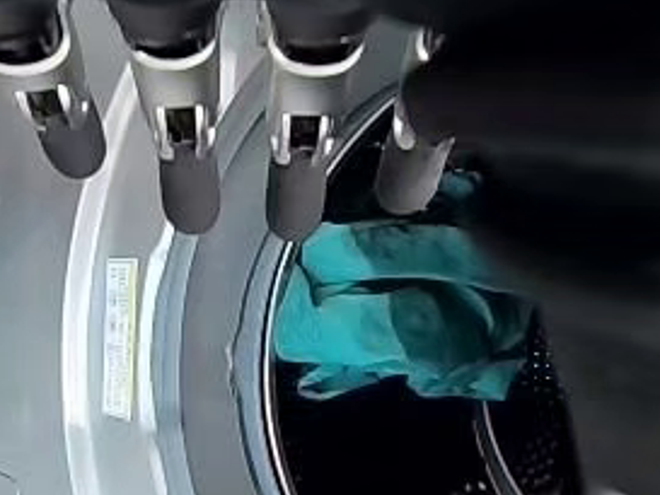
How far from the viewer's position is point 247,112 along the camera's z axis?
355 millimetres

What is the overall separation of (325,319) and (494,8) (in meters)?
0.336

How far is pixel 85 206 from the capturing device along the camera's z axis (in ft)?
1.379

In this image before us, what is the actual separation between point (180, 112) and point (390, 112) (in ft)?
0.697

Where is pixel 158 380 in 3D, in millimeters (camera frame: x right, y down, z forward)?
(-88, 69, 378)

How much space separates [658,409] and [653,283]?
12 millimetres

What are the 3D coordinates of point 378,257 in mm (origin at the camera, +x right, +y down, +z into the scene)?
(26, 6, 405)

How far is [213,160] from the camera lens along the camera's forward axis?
180 millimetres

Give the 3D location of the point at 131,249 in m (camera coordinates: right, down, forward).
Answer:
(-0.106, 0.002, 0.397)

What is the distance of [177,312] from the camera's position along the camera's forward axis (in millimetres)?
379

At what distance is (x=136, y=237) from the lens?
39.5cm

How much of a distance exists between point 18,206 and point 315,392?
0.740 feet

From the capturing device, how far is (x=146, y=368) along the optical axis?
0.383 metres

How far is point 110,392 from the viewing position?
0.398m

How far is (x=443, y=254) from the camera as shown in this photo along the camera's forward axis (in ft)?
1.378

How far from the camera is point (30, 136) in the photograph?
0.468 m
